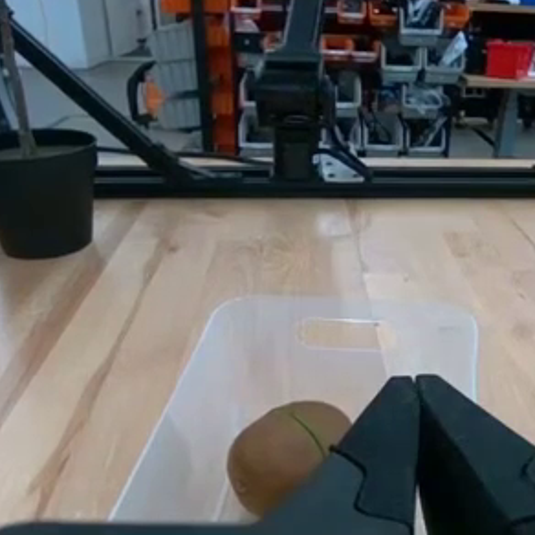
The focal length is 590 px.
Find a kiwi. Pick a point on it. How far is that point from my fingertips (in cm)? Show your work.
Where the fingertips would meet: at (412, 397), depth ~ 10.9 cm
Kiwi: at (281, 447), depth ~ 27.7 cm
Forward = object depth - fingertip depth = 27.7 - 10.9 = 16.8 cm
Right of the fingertips ~ -4.5 cm
Down from the fingertips ~ 5.2 cm
Total distance = sqrt(forward**2 + right**2 + down**2) = sqrt(16.8**2 + (-4.5)**2 + 5.2**2) = 18.2 cm
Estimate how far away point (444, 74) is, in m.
2.088
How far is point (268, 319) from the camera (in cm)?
46.8
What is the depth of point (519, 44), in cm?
219.1
